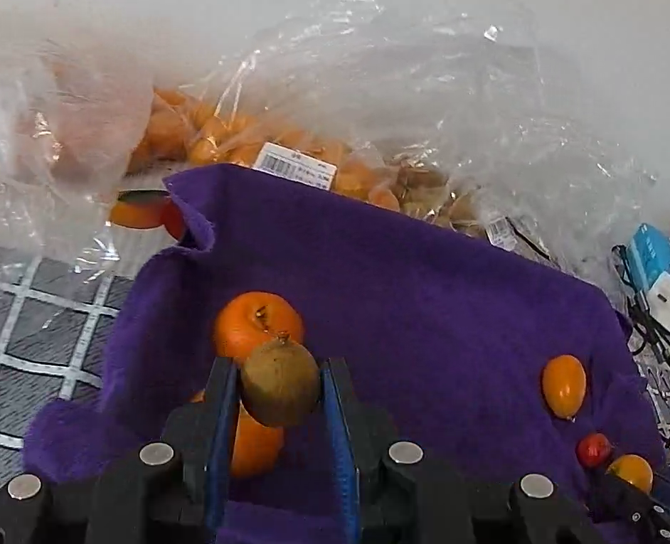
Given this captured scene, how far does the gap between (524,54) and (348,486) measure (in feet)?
1.356

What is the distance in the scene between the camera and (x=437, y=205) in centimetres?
33.6

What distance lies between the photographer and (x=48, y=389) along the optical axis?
0.520ft

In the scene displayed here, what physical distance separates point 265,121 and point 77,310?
0.649ft

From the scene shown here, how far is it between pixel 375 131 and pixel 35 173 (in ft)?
0.842

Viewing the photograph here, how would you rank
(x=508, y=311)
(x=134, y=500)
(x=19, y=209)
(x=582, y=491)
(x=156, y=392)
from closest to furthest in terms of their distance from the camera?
(x=134, y=500) → (x=156, y=392) → (x=19, y=209) → (x=582, y=491) → (x=508, y=311)

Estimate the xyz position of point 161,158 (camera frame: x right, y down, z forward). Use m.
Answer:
(-0.132, -0.087, 0.311)

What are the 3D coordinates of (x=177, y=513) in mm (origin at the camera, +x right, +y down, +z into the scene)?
(-26, 43, 65)

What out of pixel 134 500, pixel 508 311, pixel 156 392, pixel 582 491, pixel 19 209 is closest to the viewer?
pixel 134 500

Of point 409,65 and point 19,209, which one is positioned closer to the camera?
point 19,209

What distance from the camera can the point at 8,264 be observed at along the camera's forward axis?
0.185 m

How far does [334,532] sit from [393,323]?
0.477 feet

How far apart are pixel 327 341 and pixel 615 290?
1.185 feet

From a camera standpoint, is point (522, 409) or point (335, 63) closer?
point (522, 409)

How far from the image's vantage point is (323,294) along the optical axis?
0.855 ft

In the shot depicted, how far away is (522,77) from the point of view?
1.169 ft

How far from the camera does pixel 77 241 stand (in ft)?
0.621

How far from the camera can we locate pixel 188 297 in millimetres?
202

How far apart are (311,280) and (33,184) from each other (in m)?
0.174

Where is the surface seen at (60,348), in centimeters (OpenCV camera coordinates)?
(-12.7, 3.7, 17.4)

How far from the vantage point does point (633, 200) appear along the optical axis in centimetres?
34.9

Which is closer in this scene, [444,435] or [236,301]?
[236,301]

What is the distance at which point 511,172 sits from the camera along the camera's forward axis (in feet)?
1.208
